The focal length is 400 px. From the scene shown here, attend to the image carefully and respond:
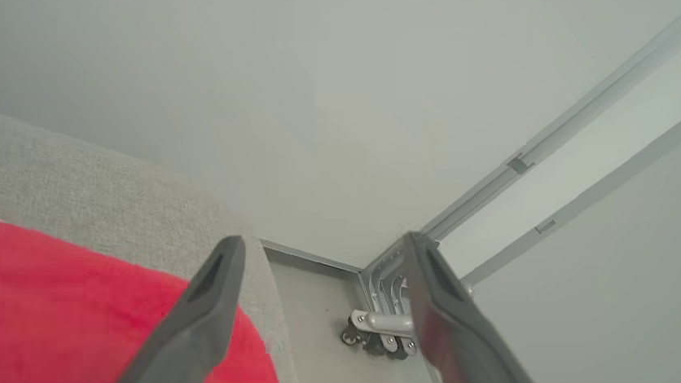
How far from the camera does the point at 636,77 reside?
650 millimetres

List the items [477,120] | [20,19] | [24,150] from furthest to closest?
1. [477,120]
2. [20,19]
3. [24,150]

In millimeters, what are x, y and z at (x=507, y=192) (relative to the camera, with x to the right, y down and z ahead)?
(315, 4, 780)

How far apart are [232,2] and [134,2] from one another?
0.106m

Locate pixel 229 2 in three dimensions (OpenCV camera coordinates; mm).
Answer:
(-128, -216, 462)

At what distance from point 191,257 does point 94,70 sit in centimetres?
34.6

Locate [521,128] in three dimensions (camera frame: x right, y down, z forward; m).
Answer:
(0.299, -0.104, 0.688)

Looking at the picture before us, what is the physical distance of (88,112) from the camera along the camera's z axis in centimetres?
50.0

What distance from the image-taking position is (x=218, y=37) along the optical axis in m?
0.484

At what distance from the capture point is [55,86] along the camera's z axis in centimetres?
46.9

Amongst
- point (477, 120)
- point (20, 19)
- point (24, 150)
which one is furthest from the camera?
point (477, 120)

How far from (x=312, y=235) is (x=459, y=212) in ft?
0.940

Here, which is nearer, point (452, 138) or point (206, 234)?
point (206, 234)

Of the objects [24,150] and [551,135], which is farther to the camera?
[551,135]

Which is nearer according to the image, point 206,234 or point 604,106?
point 206,234

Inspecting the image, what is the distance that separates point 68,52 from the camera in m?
0.449

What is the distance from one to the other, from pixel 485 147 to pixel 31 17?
0.651 m

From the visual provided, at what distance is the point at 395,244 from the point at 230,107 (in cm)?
43.5

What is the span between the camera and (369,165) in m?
0.666

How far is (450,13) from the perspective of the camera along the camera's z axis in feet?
1.749

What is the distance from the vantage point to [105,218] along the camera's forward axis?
0.235m

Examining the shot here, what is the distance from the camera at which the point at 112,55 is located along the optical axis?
1.526ft

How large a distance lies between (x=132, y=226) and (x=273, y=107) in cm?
34.6
